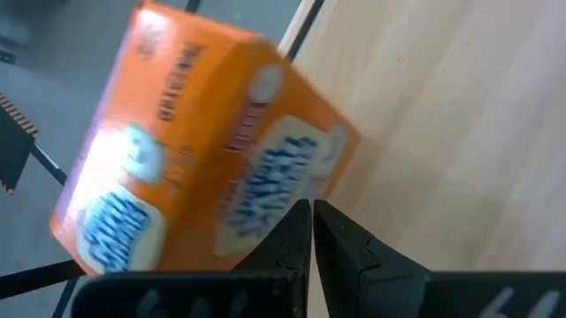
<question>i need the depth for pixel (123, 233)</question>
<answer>That's 0.068 meters.</answer>
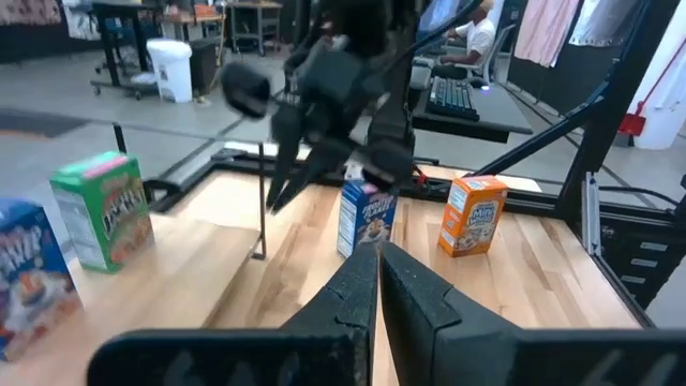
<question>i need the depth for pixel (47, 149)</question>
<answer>That's 2.566 meters.</answer>
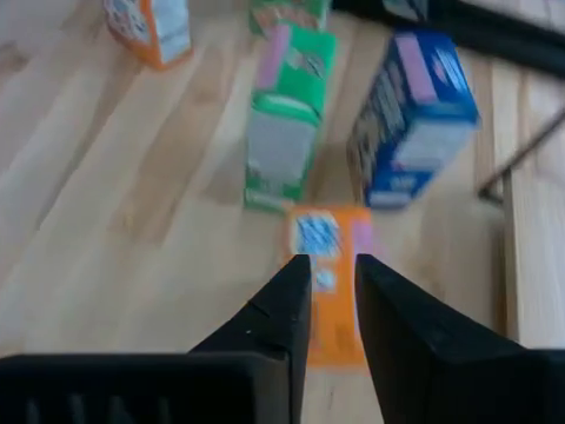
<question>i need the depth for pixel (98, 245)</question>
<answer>That's 0.282 meters.</answer>
